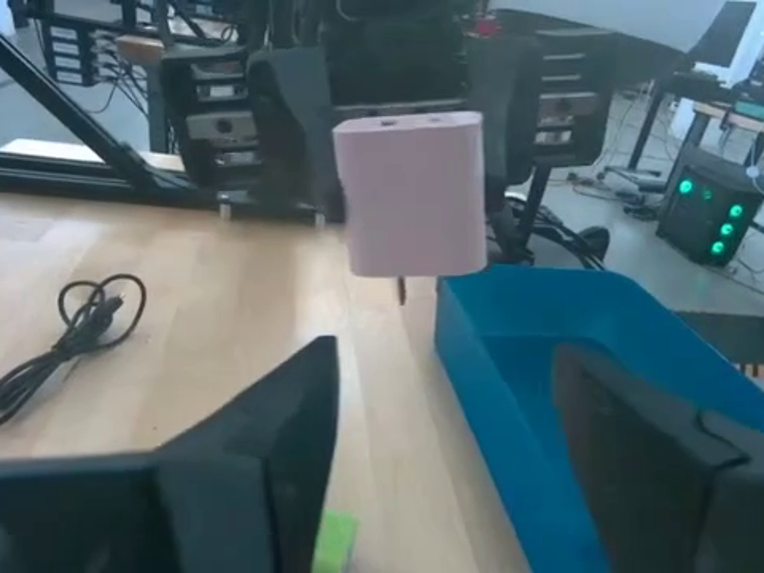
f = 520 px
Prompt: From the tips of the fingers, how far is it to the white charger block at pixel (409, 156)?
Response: Approximately 6.1 cm

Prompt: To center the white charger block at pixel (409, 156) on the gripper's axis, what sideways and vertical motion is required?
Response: 1.2 cm to the left, 3.8 cm up

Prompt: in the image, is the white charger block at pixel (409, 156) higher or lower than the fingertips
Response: Higher

